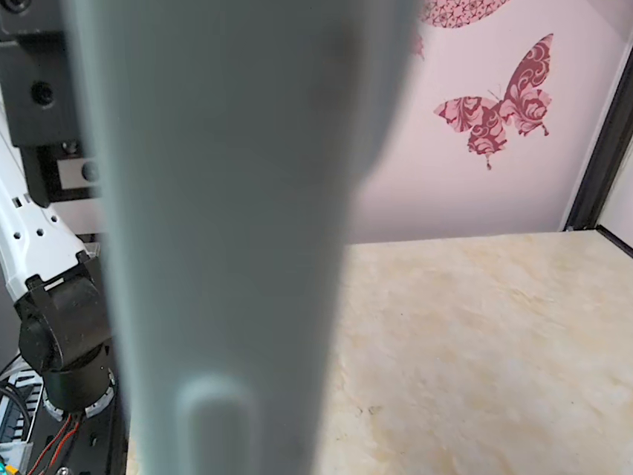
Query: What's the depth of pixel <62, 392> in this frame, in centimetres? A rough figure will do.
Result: Roughly 42 centimetres.
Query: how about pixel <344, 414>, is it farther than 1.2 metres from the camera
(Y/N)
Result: N
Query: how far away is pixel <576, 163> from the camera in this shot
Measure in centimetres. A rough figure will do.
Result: I'd say 89 centimetres.
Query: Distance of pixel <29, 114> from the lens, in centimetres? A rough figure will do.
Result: 13 centimetres from the camera.
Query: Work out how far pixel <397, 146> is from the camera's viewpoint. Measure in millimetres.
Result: The depth is 794 millimetres.
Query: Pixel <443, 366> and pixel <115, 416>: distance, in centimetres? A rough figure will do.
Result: It's about 36 centimetres.
